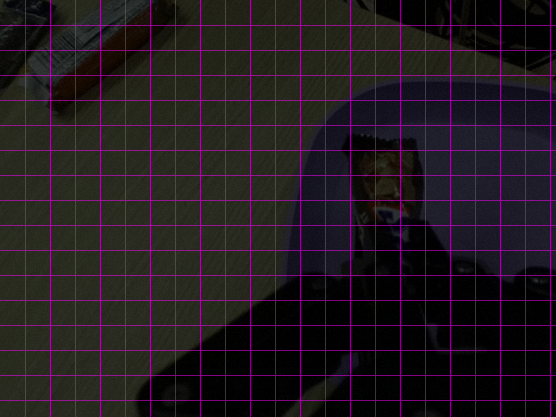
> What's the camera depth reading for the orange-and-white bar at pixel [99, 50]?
33.3 centimetres.
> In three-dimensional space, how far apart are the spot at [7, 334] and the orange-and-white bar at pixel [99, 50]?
20.0 centimetres.
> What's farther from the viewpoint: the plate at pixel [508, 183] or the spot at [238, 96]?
The spot at [238, 96].
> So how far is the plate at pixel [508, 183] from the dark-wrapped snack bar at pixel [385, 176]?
13.1 centimetres.
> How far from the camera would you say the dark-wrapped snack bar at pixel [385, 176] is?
17.3 centimetres.
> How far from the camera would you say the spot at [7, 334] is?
29.0 centimetres.
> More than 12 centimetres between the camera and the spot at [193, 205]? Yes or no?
Yes.
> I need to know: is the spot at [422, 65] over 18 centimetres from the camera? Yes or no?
Yes.
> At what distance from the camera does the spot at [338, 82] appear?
31.1 centimetres.
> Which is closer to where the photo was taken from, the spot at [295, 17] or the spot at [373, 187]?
The spot at [373, 187].
